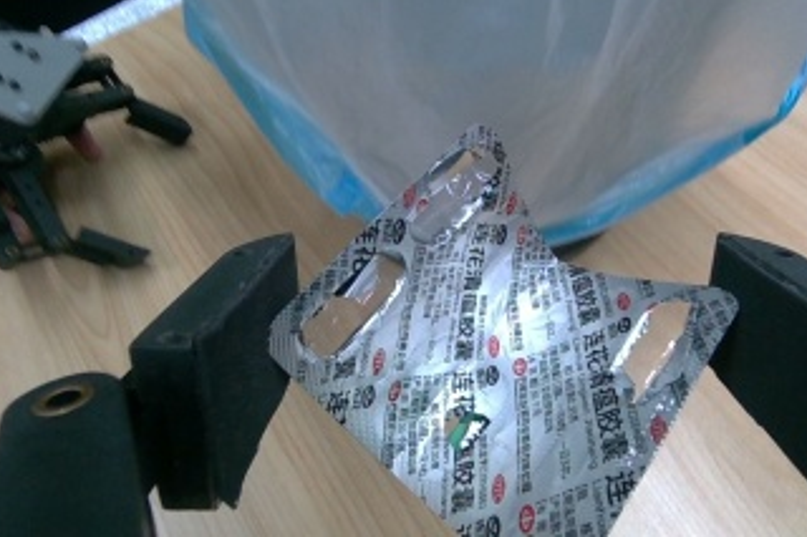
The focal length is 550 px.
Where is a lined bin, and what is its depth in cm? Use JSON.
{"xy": [513, 56], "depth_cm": 11.8}
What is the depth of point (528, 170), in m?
0.168
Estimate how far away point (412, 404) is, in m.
0.085
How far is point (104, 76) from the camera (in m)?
0.360
